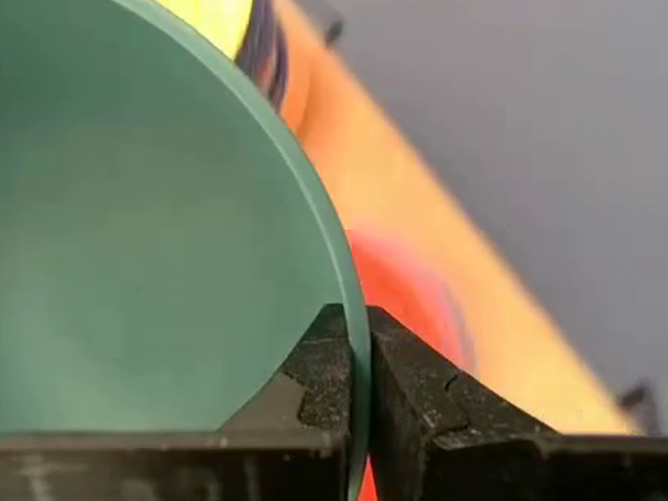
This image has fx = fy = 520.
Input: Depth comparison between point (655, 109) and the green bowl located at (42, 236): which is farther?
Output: point (655, 109)
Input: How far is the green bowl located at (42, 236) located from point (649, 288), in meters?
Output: 0.404 m
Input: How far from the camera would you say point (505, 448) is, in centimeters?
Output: 4.3 cm
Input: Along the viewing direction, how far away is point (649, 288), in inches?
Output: 15.4 in
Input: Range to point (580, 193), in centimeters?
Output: 41.3 cm
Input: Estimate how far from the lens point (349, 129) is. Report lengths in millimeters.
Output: 345 mm
